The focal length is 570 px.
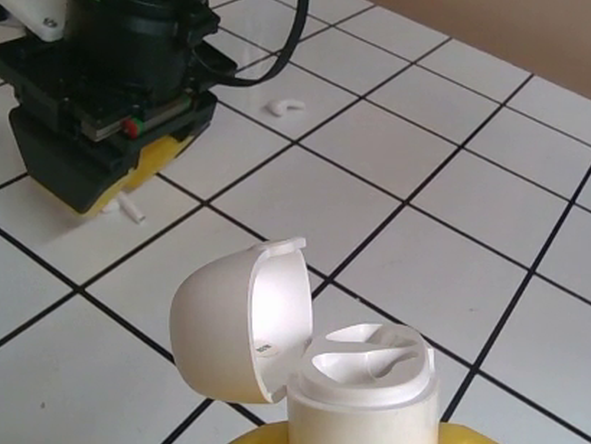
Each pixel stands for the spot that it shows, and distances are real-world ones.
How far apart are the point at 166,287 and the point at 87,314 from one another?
0.143 feet

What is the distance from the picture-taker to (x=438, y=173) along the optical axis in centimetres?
44.1

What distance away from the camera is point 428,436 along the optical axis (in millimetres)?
72

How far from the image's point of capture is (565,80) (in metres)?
0.637

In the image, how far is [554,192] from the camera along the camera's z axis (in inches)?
17.41

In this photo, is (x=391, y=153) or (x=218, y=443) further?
(x=391, y=153)

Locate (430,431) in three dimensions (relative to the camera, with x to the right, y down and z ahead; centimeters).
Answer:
(1.8, 2.8, 7.2)

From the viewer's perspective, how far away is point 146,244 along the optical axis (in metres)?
0.352

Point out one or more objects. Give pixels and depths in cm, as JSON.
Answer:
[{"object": "white case", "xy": [361, 437], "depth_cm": 6.8}]

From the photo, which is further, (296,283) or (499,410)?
(499,410)

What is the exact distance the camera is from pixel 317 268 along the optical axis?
0.353 meters

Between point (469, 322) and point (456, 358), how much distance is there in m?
0.030

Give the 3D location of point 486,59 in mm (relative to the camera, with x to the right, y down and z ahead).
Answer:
(206, -174, 606)

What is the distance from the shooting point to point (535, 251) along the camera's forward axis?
1.272 ft

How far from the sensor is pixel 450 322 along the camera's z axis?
33.2 centimetres

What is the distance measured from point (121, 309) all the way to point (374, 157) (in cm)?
22.6

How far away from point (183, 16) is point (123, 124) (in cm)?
5.6

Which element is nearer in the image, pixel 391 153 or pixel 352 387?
pixel 352 387
